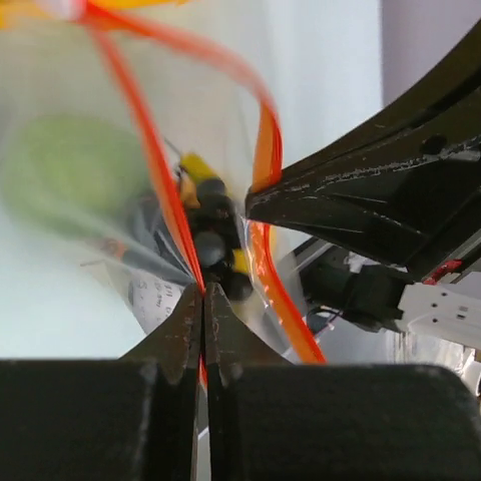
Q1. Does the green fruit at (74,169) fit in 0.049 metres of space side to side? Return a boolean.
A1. False

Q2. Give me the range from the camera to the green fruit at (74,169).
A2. 0.329 metres.

